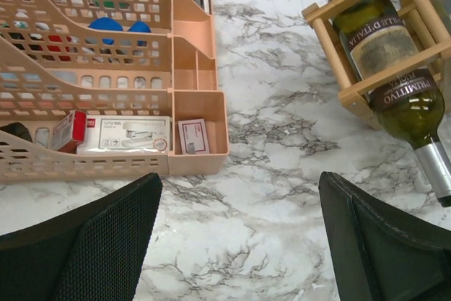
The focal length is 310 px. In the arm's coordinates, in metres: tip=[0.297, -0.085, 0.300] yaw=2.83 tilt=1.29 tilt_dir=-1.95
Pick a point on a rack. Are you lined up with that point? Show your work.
Rack: pixel (441, 47)
Going straight down, the gripper lands at: (196, 241)
Offset right in the picture ≈ 0.206 m
Offset up in the picture ≈ 0.157 m
Picture right, in the arm's axes = (cos(yaw), sin(yaw)) = (cos(2.83), sin(2.83)) = (-0.952, 0.307)
Picture up, in the arm's axes = (-sin(yaw), cos(yaw)) = (-0.307, -0.952)
Move = offset right × picture right + offset up × picture up = 0.206 × (-0.952, 0.307) + 0.157 × (-0.307, -0.952) = (-0.244, -0.086) m
New position = tip + move = (0.297, -0.085) + (-0.244, -0.086) = (0.053, -0.171) m
Length of the move = √((-0.244)² + (-0.086)²) = 0.259 m
Lined up (within 0.02 m)? 0.259 ≥ 0.02, so no
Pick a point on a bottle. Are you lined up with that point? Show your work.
Bottle: pixel (405, 101)
Going straight down, the gripper lands at: (196, 241)
Offset right in the picture ≈ 0.203 m
Offset up in the picture ≈ 0.129 m
Picture right, in the arm's axes = (cos(yaw), sin(yaw)) = (cos(2.83), sin(2.83)) = (-0.952, 0.307)
Picture up, in the arm's axes = (-sin(yaw), cos(yaw)) = (-0.307, -0.952)
Move = offset right × picture right + offset up × picture up = 0.203 × (-0.952, 0.307) + 0.129 × (-0.307, -0.952) = (-0.233, -0.060) m
New position = tip + move = (0.297, -0.085) + (-0.233, -0.060) = (0.064, -0.145) m
Length of the move = √((-0.233)² + (-0.060)²) = 0.241 m
Lined up (within 0.02 m)? 0.241 ≥ 0.02, so no
